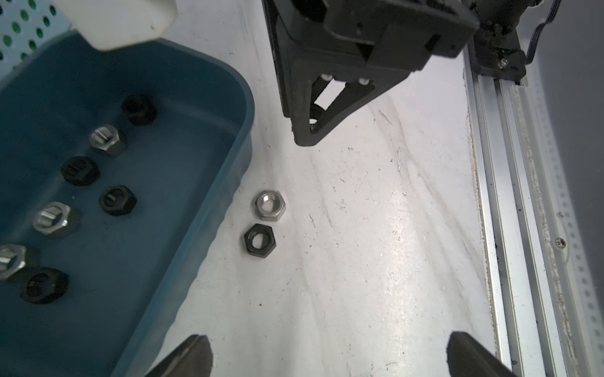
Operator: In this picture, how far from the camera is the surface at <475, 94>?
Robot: 303 millimeters
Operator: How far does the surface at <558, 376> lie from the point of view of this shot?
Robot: 194 millimeters
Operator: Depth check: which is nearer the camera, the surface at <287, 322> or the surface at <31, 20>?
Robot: the surface at <287, 322>
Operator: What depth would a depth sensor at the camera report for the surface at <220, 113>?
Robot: 249 millimeters
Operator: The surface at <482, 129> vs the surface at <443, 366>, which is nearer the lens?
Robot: the surface at <443, 366>
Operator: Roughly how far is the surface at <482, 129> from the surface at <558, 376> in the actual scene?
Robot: 233 millimeters
